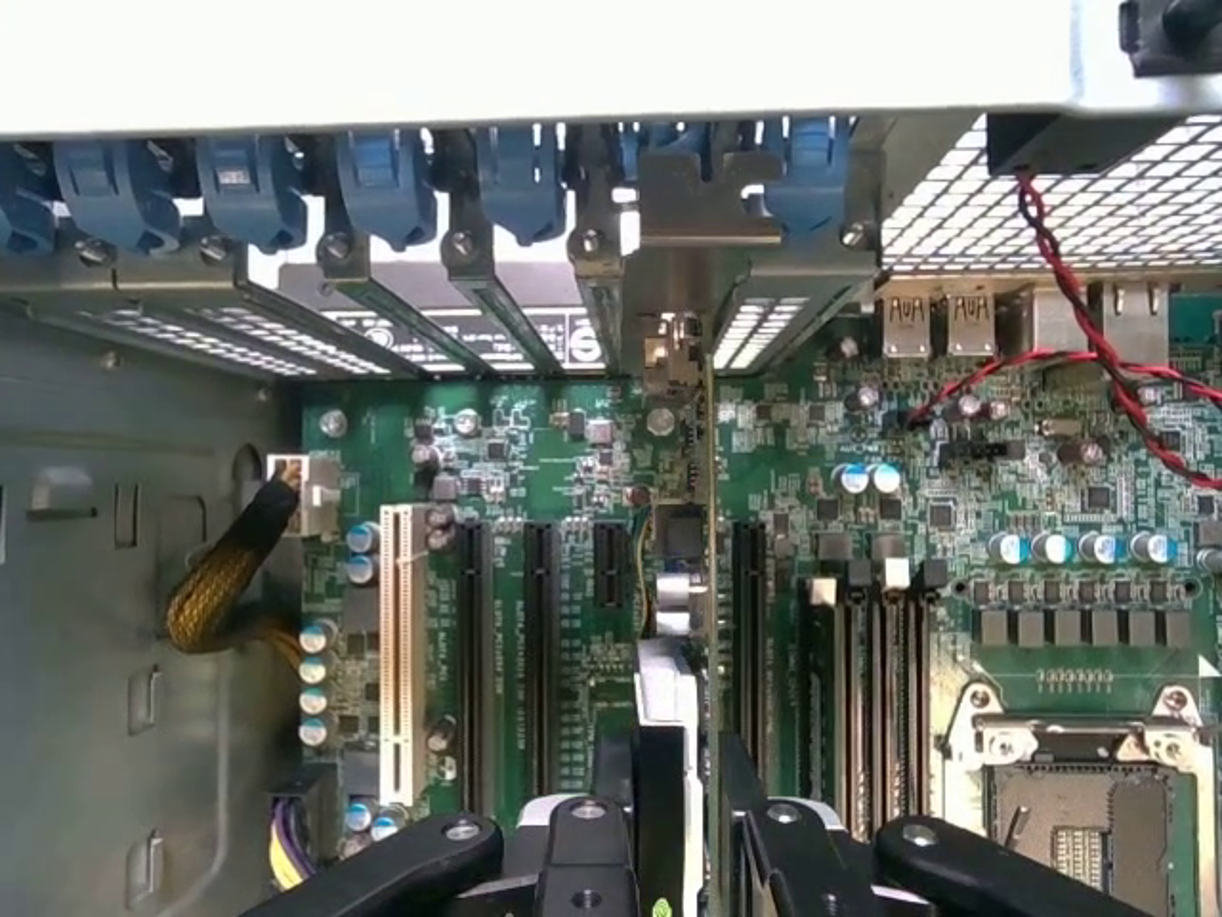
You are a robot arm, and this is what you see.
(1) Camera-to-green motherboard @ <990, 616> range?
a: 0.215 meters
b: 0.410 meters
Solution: a
